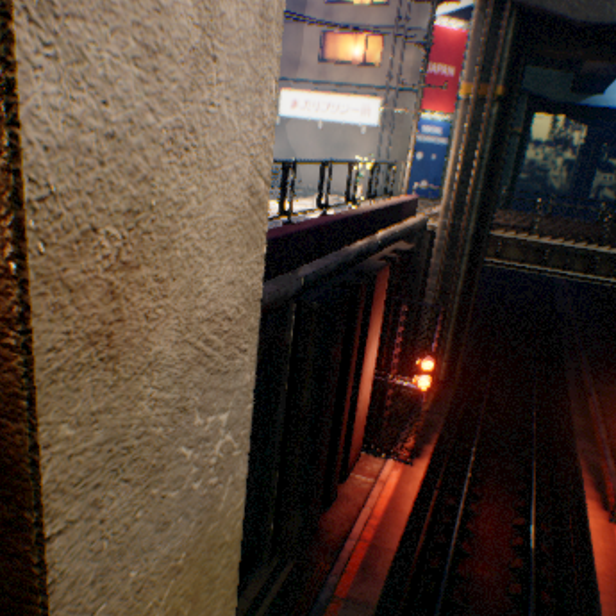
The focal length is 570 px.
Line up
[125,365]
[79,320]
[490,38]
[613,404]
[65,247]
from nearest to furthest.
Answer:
[65,247] < [79,320] < [125,365] < [490,38] < [613,404]

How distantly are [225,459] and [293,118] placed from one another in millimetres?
33828

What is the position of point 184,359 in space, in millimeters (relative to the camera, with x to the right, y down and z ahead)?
(-515, 227, 2381)

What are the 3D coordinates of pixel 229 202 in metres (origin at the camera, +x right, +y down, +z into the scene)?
(-0.34, -0.44, 2.49)

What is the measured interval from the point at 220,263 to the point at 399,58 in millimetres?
32830

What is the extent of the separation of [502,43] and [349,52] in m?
15.6

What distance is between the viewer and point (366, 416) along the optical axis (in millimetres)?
17179

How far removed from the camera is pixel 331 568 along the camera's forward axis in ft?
40.1

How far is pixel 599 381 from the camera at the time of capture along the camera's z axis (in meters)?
25.5

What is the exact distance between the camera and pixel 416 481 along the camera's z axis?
1596 centimetres

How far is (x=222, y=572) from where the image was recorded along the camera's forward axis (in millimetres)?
3229

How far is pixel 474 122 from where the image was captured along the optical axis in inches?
816

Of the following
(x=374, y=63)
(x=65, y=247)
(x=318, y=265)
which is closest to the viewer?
(x=65, y=247)

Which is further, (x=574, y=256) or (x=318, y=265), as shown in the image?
(x=574, y=256)

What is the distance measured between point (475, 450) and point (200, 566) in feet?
62.1

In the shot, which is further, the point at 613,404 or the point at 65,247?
the point at 613,404

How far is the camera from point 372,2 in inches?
1263

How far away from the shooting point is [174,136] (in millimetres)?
2034

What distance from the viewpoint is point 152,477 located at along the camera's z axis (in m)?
2.31

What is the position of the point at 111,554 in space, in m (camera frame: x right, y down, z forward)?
(-0.75, 0.95, 2.13)

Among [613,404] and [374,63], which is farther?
[374,63]

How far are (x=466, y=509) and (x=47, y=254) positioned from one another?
17.4 m

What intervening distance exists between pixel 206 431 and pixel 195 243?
93 cm
